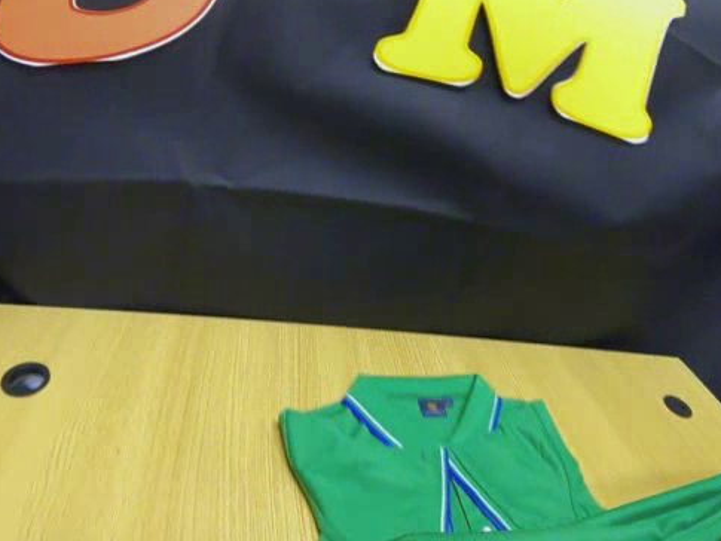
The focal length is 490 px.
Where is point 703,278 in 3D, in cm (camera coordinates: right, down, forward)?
(50.2, -1.6, 57.4)

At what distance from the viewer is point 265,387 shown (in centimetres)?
43.8

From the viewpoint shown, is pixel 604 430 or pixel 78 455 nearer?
pixel 78 455

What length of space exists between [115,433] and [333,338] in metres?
0.277

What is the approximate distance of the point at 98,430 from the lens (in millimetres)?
334

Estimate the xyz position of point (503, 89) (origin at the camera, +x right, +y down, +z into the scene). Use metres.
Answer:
(0.140, -0.220, 0.449)

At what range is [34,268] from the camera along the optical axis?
0.448 m

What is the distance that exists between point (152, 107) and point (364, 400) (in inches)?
15.13

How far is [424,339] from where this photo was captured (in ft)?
1.898

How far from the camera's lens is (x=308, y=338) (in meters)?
0.532

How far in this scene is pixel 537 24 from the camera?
1.364 ft

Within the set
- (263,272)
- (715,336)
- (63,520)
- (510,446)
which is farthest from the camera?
(715,336)

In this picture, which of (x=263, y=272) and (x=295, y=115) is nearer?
(x=295, y=115)

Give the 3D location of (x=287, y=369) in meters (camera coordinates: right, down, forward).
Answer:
(-0.075, 0.112, 0.471)

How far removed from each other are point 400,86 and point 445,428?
376 millimetres

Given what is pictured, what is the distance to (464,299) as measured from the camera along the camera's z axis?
57.0 cm

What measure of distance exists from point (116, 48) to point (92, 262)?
0.849 ft

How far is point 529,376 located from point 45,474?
0.528 metres

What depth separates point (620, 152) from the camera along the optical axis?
497 mm

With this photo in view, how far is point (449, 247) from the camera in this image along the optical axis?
1.726 ft

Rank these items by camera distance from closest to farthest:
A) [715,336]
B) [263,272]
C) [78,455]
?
[78,455]
[263,272]
[715,336]

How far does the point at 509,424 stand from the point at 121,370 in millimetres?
391

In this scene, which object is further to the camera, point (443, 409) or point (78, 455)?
point (443, 409)
